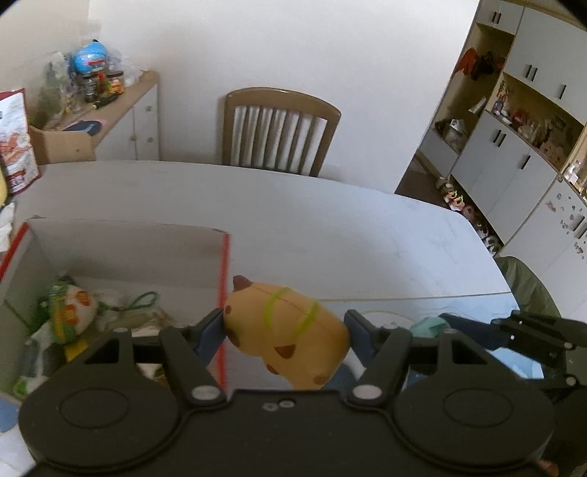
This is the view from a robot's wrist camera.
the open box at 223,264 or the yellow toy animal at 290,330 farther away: the open box
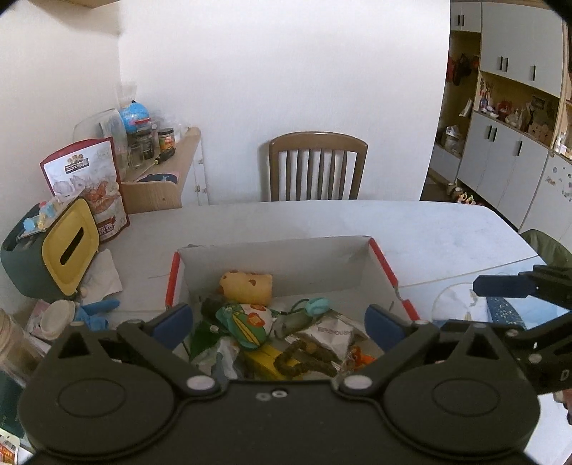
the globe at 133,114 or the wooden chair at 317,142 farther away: the wooden chair
